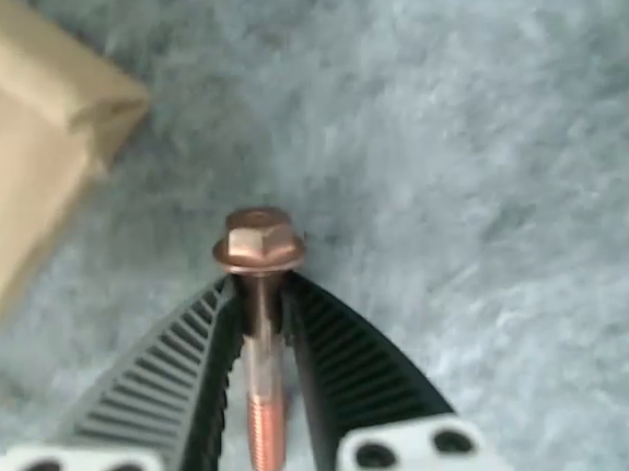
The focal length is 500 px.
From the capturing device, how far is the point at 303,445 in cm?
15.4

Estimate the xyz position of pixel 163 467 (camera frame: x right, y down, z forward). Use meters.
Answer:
(-0.022, 0.034, 0.072)

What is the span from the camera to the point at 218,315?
103mm

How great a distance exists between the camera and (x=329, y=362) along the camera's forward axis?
92 millimetres

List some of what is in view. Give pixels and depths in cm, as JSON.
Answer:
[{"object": "copper bolt", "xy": [259, 240], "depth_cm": 10.5}]

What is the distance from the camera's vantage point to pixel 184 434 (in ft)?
0.26

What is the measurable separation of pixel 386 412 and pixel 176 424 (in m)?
0.03

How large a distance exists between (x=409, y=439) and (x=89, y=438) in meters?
0.05

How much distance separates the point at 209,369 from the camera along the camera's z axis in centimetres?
9.1

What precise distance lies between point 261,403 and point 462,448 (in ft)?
0.19

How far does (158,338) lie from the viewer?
0.10m

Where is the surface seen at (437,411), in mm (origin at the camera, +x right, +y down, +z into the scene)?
(20, 29, 83)

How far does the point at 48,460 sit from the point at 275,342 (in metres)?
0.06

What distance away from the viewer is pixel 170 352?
3.70 inches

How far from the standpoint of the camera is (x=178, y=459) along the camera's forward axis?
7.4cm
